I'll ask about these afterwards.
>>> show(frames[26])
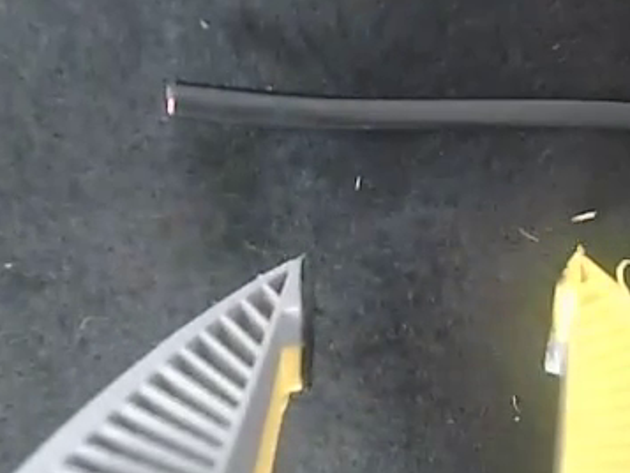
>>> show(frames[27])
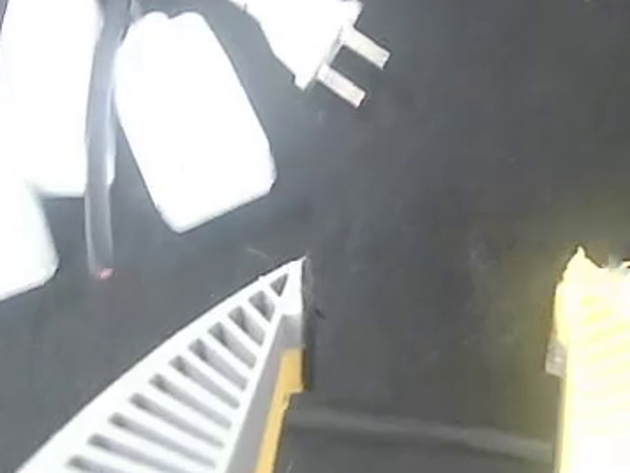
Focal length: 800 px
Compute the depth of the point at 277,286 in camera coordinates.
122 millimeters

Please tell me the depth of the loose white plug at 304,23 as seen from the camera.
215 millimeters

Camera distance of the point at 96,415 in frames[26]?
97 millimeters

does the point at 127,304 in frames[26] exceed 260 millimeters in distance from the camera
no

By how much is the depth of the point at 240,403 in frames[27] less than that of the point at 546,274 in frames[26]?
44 millimeters

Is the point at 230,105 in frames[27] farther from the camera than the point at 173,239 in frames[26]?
yes

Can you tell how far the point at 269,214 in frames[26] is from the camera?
140 millimeters

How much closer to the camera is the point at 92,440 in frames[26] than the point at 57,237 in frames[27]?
125 millimeters

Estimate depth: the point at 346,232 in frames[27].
218 millimeters

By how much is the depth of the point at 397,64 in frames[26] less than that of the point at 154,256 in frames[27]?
91 millimeters

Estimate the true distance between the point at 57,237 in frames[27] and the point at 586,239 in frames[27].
142 millimeters

